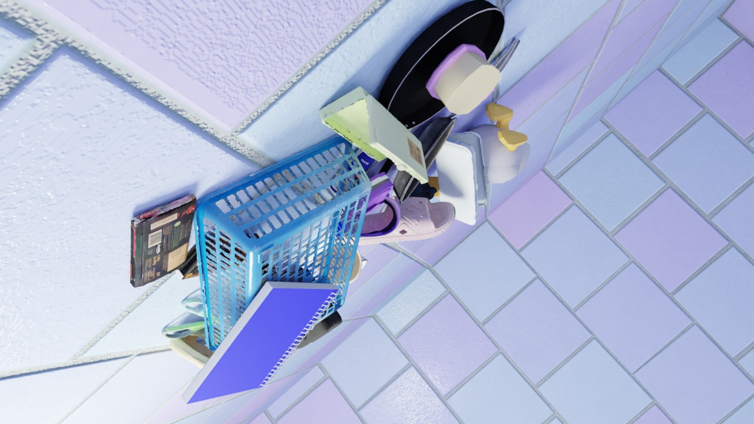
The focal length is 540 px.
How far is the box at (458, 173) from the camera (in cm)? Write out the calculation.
Edges: (460, 132), (468, 224)
Actual span across the view ≈ 19.4 cm
Span in the image = √((468 − 460)² + (224 − 132)²) = 92 px
Depth = focal length × actual span ÷ span in the image = 540 × 19.4 ÷ 92 = 113.9 cm
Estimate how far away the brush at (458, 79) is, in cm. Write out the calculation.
Edges: (434, 98), (481, 51)
Actual span across the view ≈ 10.0 cm
Span in the image = √((481 − 434)² + (98 − 51)²) = 66 px
Depth = focal length × actual span ÷ span in the image = 540 × 10.0 ÷ 66 = 81.8 cm
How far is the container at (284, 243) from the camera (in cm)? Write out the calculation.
Edges: (342, 138), (212, 350)
Actual span across the view ≈ 37.4 cm
Span in the image = √((342 − 212)² + (350 − 138)²) = 249 px
Depth = focal length × actual span ÷ span in the image = 540 × 37.4 ÷ 249 = 81.1 cm
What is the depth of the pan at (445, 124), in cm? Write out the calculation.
Edges: (514, 37), (398, 197)
Actual span across the view ≈ 35.9 cm
Span in the image = √((514 − 398)² + (197 − 37)²) = 198 px
Depth = focal length × actual span ÷ span in the image = 540 × 35.9 ÷ 198 = 97.9 cm
